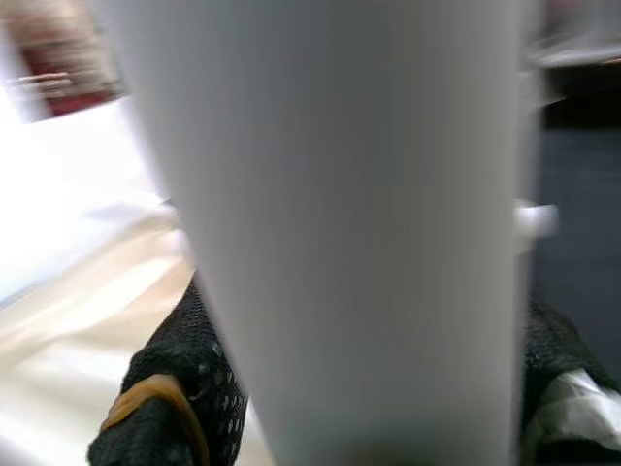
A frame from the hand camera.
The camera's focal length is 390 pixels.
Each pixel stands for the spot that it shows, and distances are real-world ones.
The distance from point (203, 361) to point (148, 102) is 0.039 metres.
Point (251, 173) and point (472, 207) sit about 0.024 metres from each other.
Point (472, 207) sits 0.042 metres from the camera.
